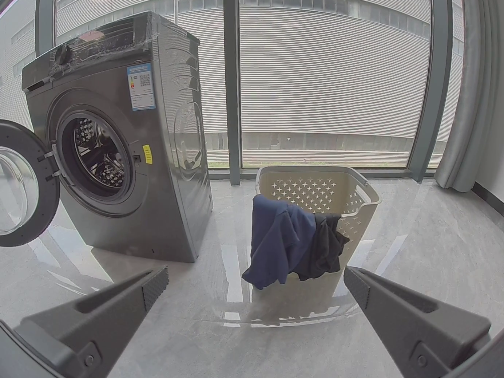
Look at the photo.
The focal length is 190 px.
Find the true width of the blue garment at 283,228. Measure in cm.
16.2
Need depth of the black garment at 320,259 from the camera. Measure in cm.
47.4
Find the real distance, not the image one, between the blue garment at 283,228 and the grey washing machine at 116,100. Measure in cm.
53.7
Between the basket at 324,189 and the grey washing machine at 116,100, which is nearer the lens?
grey washing machine
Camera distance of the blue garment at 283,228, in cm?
45.4
